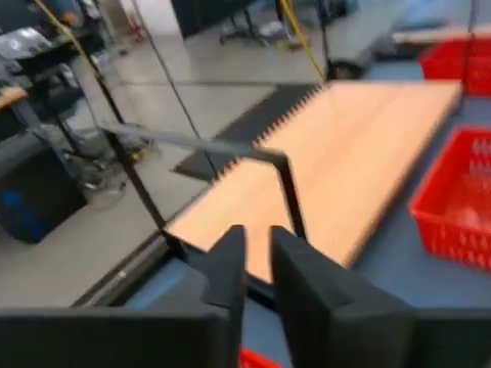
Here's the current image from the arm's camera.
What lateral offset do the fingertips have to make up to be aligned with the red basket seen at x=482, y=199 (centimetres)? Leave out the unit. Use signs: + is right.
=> 25.0
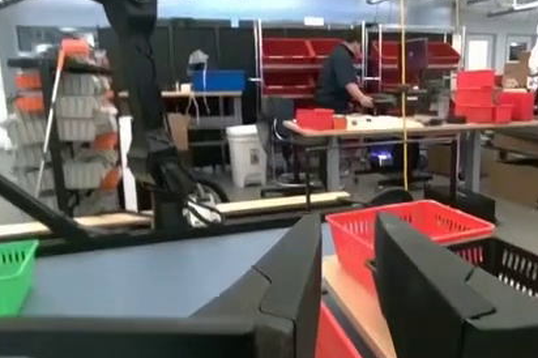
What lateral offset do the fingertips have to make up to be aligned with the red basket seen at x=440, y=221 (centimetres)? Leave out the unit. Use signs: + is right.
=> 15.0
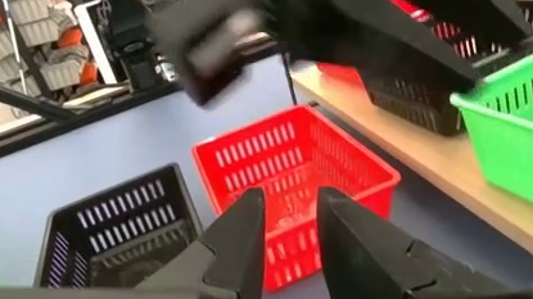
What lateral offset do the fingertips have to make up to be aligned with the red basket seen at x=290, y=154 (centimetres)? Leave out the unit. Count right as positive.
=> 2.7
